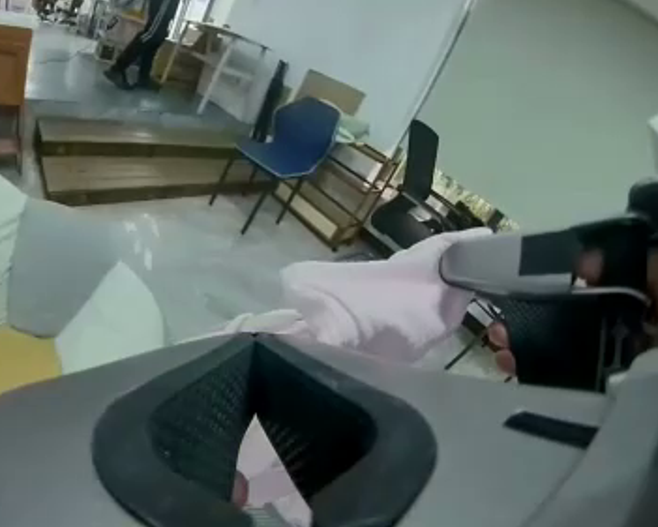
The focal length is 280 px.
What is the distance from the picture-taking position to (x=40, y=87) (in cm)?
93.1

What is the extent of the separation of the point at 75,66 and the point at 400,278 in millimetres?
3027

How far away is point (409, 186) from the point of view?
1.465m

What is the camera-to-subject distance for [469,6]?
154.9cm

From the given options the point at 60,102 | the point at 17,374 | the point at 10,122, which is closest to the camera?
the point at 17,374

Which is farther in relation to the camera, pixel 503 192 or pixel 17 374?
pixel 503 192

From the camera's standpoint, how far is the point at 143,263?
0.996 meters

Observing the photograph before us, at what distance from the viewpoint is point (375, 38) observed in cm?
179.3

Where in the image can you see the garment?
[375,299]

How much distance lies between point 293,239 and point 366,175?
78.1 cm

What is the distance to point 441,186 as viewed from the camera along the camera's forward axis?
6.903 ft

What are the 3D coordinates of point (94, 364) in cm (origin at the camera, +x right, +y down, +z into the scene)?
(-46.2, 24.0, 46.1)

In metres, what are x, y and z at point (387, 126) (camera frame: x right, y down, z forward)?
(0.466, -0.976, 1.970)

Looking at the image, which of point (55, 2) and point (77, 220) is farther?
point (55, 2)

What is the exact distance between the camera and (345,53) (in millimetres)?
1924

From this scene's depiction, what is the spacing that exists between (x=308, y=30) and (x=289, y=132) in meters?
1.270

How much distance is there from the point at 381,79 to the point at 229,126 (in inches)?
50.41

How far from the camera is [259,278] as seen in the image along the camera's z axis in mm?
1342
